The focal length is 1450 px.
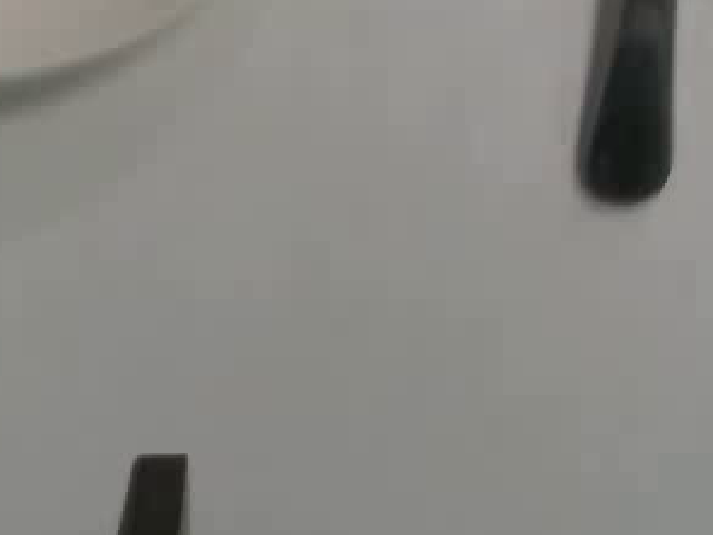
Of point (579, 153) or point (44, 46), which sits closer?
point (44, 46)

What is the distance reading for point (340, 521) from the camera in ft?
1.140

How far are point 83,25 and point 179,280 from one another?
63mm

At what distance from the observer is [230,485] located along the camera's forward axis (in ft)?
1.124

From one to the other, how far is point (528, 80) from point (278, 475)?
0.112 meters

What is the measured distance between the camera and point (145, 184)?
0.338 m

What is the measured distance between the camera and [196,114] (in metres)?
0.340

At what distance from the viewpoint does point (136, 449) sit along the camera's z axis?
338 millimetres

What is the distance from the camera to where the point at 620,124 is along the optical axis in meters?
0.353

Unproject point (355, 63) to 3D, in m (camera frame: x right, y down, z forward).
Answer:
(0.000, -0.048, 0.347)

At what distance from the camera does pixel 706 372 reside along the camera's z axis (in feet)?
1.190

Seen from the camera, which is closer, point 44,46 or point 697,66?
point 44,46

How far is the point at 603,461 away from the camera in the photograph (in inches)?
14.12

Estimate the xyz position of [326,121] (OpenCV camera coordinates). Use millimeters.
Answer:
(-7, -35, 346)

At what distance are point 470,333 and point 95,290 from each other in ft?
0.296

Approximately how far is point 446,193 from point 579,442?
0.068 metres

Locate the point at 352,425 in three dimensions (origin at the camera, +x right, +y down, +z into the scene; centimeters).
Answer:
(-0.1, 3.8, 34.8)

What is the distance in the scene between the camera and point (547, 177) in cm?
35.5
